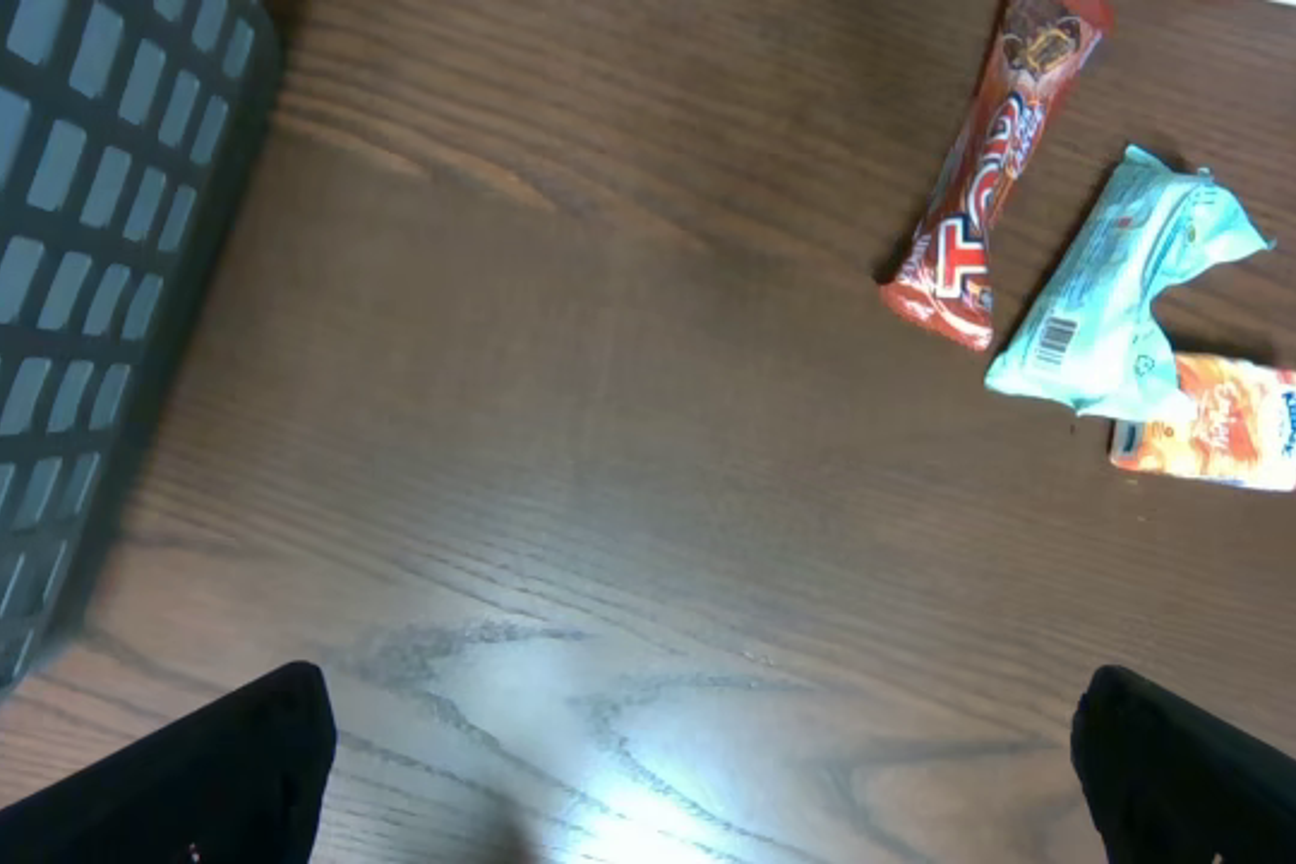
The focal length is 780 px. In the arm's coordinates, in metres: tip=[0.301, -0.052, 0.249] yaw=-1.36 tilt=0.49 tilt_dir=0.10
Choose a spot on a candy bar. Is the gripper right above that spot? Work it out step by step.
Candy bar: at (999, 166)
Spot straight below the gripper: (664, 522)
Gap right in the image ≈ 0.143 m
Gap up in the image ≈ 0.159 m
Image right, in the arm's axes = (cos(yaw), sin(yaw)) = (cos(-1.36), sin(-1.36)) = (0.209, -0.978)
Image up, in the arm's axes = (-sin(yaw), cos(yaw)) = (0.978, 0.209)
Move = gap right × image right + gap up × image up = 0.143 × (0.209, -0.978) + 0.159 × (0.978, 0.209) = (0.185, -0.107) m
Goal = tip + move = (0.301, -0.052) + (0.185, -0.107) = (0.486, -0.159) m
Distance to move = √(0.185² + (-0.107)²) = 0.214 m
Lined up (within 0.02 m)? 0.214 ≥ 0.02, so no
